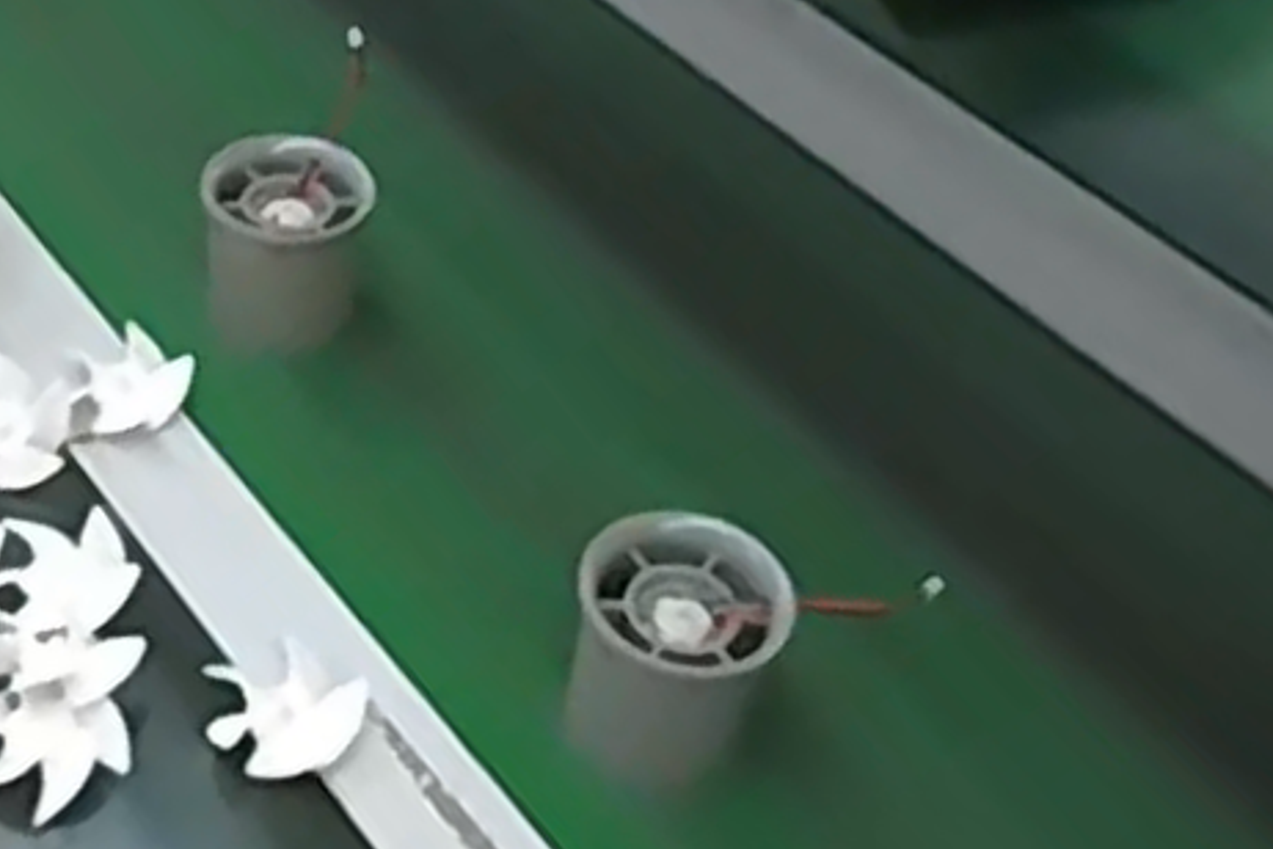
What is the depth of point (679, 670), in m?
0.462
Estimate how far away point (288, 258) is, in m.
0.591
